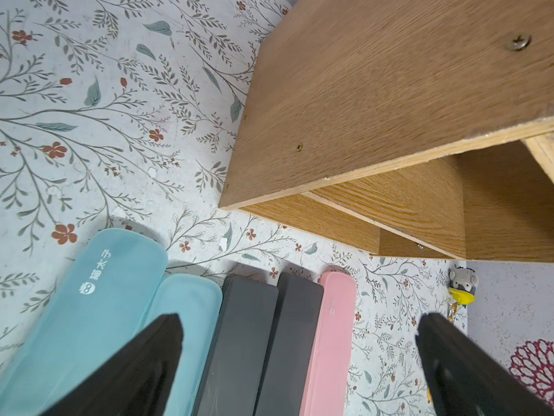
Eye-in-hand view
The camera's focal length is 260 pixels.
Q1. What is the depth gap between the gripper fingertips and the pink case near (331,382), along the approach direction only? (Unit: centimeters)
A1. Still 16.3 cm.

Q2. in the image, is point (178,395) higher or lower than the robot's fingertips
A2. In the image, point (178,395) appears lower than the robot's fingertips.

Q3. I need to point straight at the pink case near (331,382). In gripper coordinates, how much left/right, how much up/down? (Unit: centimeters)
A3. Go 3.8 cm right and 35.1 cm down.

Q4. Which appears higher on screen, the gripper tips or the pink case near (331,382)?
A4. In the photo, the gripper tips appear higher than the pink case near (331,382).

